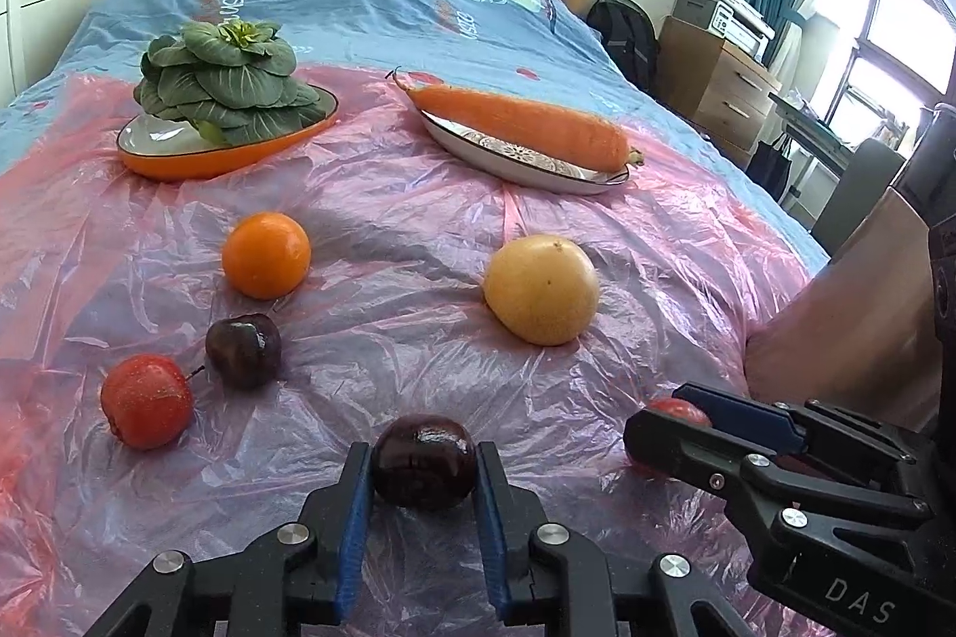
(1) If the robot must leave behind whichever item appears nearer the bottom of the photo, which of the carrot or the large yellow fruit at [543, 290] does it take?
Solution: The carrot.
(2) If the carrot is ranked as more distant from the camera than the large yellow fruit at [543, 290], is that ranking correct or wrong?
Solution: Correct.
